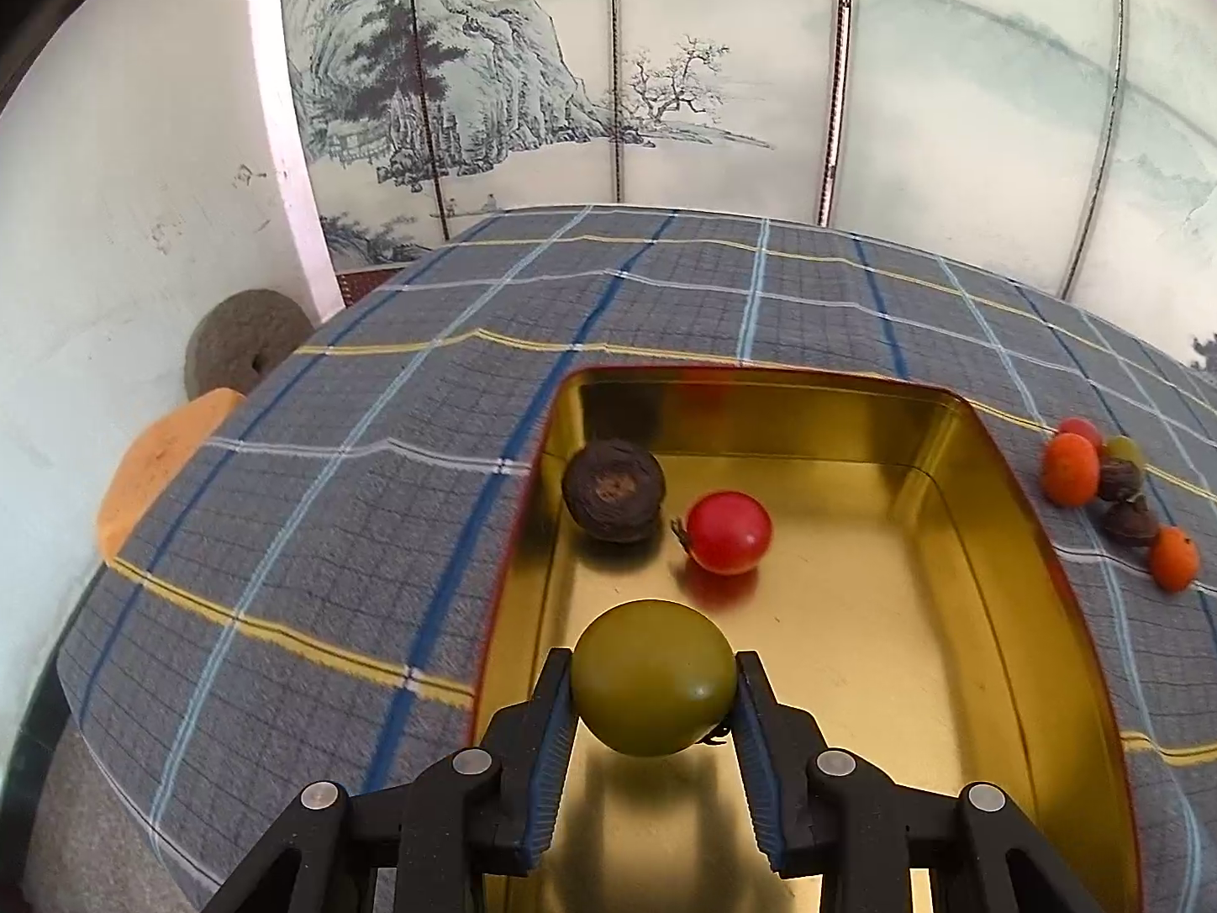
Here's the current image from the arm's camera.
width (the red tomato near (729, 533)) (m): 0.031
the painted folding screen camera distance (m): 0.761
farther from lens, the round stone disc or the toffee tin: round stone disc
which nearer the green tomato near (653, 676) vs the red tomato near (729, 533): green tomato
